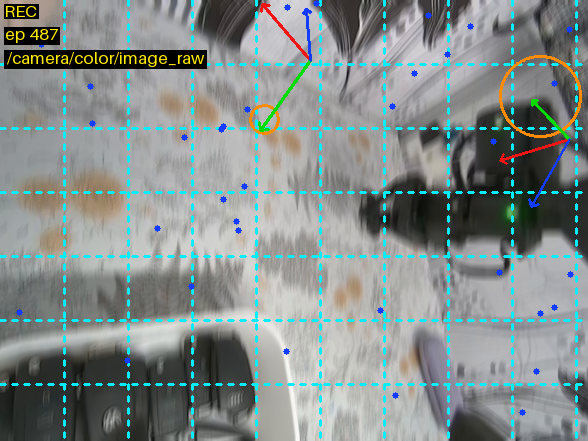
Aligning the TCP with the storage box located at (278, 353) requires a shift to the left.
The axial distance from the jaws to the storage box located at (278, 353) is 17.7 cm.
